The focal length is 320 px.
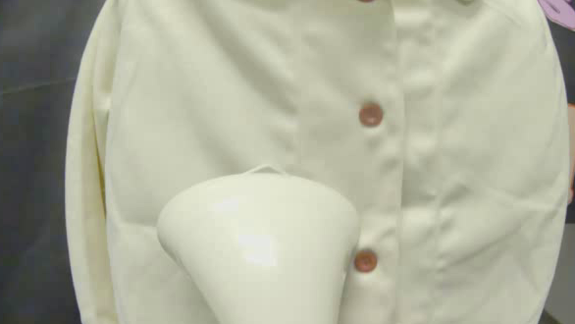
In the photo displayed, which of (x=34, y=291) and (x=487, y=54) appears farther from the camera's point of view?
(x=34, y=291)

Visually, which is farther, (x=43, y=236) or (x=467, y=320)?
(x=43, y=236)

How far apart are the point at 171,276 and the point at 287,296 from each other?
0.115m

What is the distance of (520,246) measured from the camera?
0.616 ft

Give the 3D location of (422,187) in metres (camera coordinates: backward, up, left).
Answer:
(-0.193, -0.016, -0.086)

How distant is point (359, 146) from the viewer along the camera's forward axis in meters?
0.194

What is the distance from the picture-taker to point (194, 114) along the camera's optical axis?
197 mm

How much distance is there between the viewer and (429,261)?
0.625 feet

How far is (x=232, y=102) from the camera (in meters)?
0.197

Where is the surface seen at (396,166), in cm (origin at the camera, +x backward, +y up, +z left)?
(-19.2, -0.1, -6.7)

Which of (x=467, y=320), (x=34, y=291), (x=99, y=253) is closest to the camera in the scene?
(x=467, y=320)

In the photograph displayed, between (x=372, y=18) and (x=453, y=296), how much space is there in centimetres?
22.7

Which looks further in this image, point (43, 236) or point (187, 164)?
point (43, 236)

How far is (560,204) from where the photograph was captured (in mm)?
189

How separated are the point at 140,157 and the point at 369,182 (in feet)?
0.486

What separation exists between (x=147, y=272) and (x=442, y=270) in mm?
206

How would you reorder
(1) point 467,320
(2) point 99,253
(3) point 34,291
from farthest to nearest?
(3) point 34,291, (2) point 99,253, (1) point 467,320

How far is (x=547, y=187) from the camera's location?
0.189m

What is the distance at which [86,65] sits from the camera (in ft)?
0.679

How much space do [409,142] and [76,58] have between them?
0.421m

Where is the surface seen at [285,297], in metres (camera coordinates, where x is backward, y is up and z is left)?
(-0.117, -0.061, 0.001)

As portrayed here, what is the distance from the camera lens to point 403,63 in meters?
0.192

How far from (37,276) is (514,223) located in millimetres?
509
